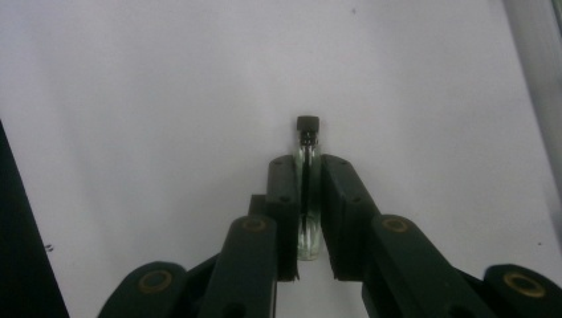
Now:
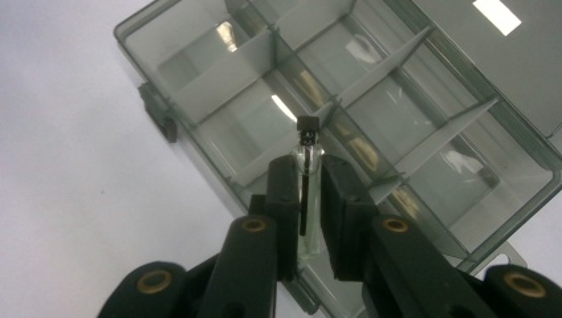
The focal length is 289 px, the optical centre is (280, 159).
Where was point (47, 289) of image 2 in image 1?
[230, 122]
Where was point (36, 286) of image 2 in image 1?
[217, 112]
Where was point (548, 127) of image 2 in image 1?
out of view
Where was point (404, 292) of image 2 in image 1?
on the gripper
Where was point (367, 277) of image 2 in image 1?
on the gripper
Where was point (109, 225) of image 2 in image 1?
[341, 66]
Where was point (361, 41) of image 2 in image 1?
out of view
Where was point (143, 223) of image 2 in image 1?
[392, 82]
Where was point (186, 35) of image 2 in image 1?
out of view
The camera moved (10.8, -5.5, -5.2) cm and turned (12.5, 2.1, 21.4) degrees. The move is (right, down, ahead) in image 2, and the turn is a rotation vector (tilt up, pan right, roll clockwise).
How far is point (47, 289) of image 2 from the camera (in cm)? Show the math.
In image 1: (230, 122)
Lens distortion: small
With the camera's turn undone = (230, 122) rotated by (-12.5, -2.1, -21.4) degrees = (221, 207)
Disparity in x = 221 − 47 = 174 px
Pixels from centre = 221 − 280 = -59 px
Depth = (focal length × move right − pixels from centre × move ahead) / disparity = (289 × 10.8 − (-59) × (-5.2)) / 174 = (3121.2 − 306.8) / 174 = 2814.4 / 174 = 16.2 cm
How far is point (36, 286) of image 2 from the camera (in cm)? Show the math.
In image 1: (217, 112)
Lens distortion: small
With the camera's turn undone = (217, 112) rotated by (-12.5, -2.1, -21.4) degrees = (205, 202)
Disparity in x = 205 − 36 = 169 px
Pixels from centre = 205 − 280 = -75 px
Depth = (focal length × move right − pixels from centre × move ahead) / disparity = (289 × 10.8 − (-75) × (-5.2)) / 169 = (3121.2 − 390) / 169 = 2731.2 / 169 = 16.2 cm
